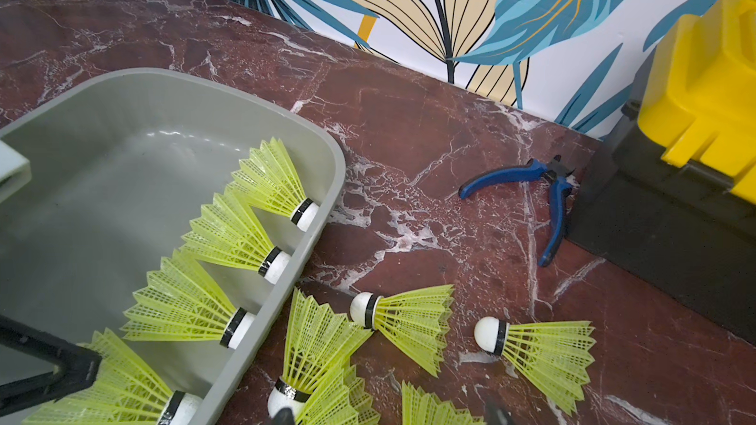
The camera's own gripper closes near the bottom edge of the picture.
Laterally, the pinched shuttlecock at 128,407 lies away from the gripper tips by 15.5 cm to the left.
To bring the tool in line with the yellow lid, nudge it right.
To bring the jaws onto the yellow lid vertically in the wrist view, the gripper should travel 6.9 cm up.
Only counting the approach direction, the yellow lid is forward of the fingertip plane by 14.8 cm.
For the fingertips to be even with the pinched shuttlecock at 128,407, the arm must advance 6.4 cm.
